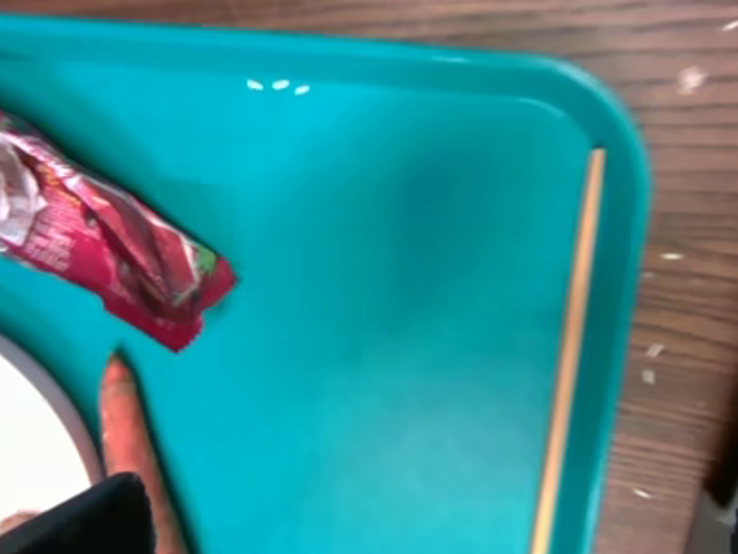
[INFO] the teal tray near <367, 165> left/right of gripper: left
[INFO] the teal tray near <367, 165> depth from viewpoint: 24 centimeters
[INFO] the teal tray near <367, 165> above/below tool axis (wrist cam): up: 1 centimeter
